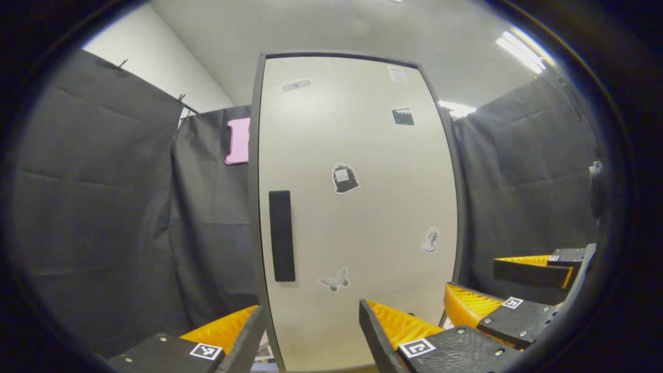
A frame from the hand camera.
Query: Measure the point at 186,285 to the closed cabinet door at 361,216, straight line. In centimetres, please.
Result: 112.6
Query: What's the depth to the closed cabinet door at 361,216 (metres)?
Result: 0.325
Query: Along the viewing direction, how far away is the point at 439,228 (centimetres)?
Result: 34.8
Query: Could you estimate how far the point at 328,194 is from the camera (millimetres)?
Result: 322
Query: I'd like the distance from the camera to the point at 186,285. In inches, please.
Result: 30.7
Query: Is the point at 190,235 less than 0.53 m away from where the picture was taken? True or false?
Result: False.
